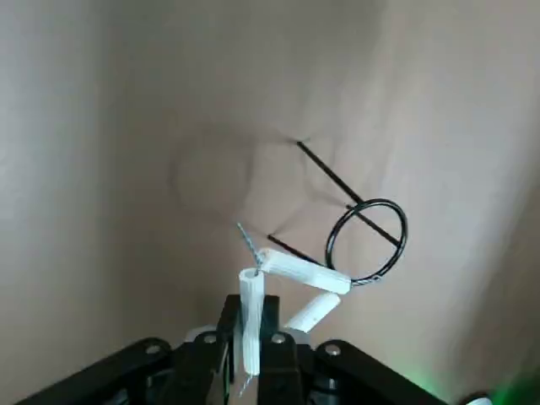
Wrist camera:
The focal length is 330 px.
Q1. Is the clay triangle @ (305,269) in excess of 9 cm from the lens? Reply YES or NO.
A1. YES

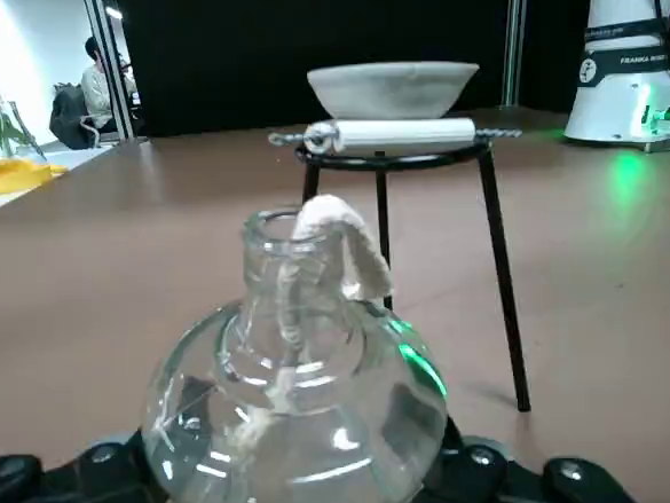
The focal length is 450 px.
Q2. Is the clay triangle @ (392,135) in excess of 10 cm from the lens? Reply YES or NO.
A2. YES

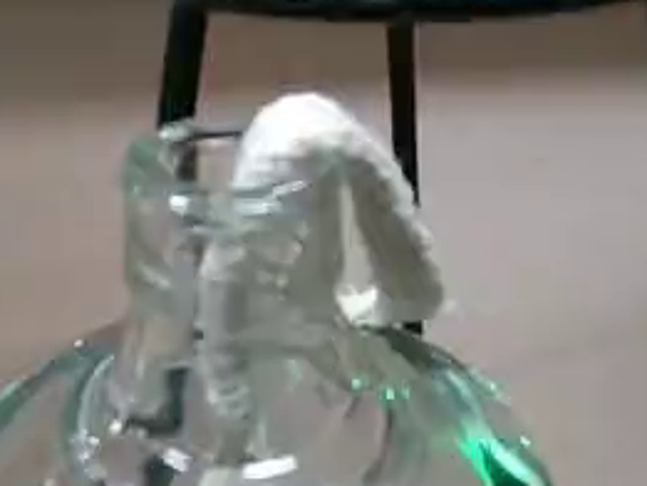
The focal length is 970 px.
Q3. Is the spot at (472,236) in excess of 92 cm from the lens? Reply YES or NO.
A3. NO

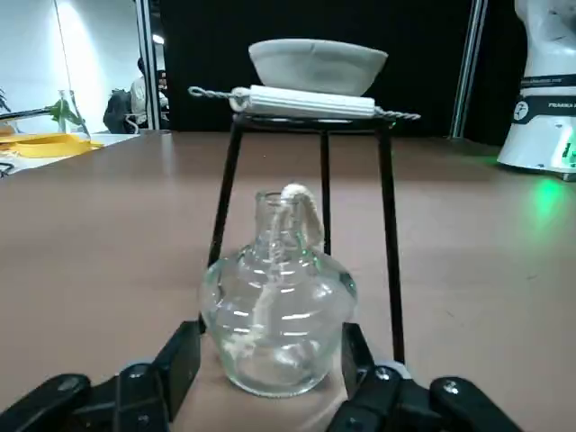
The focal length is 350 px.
Q4. Is the alcohol lamp @ (280,346) in excess of 6.6 cm from the lens? Reply YES or NO.
A4. YES

